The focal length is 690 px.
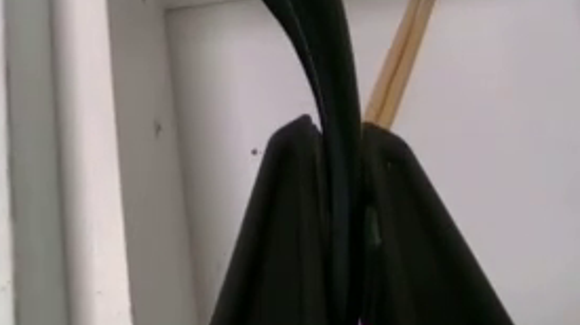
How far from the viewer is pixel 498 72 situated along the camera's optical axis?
0.317 m

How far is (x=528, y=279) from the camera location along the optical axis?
0.295 metres

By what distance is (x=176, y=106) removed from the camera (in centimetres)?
34.6

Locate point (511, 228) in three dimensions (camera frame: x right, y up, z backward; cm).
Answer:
(9.6, -2.9, -30.0)

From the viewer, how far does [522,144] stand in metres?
0.308

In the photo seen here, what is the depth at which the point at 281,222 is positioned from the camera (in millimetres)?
96

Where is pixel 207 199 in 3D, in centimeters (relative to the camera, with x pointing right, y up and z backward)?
(-4.0, -1.8, -33.1)

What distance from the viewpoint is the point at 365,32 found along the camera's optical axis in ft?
1.114

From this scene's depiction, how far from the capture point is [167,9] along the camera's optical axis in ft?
1.179

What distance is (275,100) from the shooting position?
1.119 ft

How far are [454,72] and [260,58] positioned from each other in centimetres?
9.6

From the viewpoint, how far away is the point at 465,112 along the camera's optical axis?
0.314 meters

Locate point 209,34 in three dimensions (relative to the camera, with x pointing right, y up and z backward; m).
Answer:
(-0.042, 0.066, -0.355)

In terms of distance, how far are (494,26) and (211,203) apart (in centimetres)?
15.7
